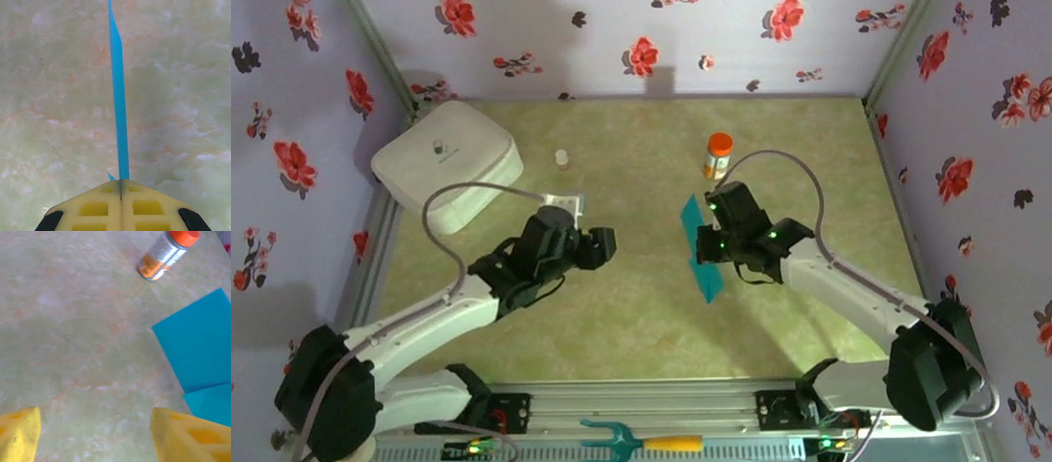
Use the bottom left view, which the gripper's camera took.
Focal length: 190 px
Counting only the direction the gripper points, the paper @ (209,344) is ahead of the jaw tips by 14.5 cm.
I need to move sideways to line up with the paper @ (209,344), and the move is 14.4 cm right.
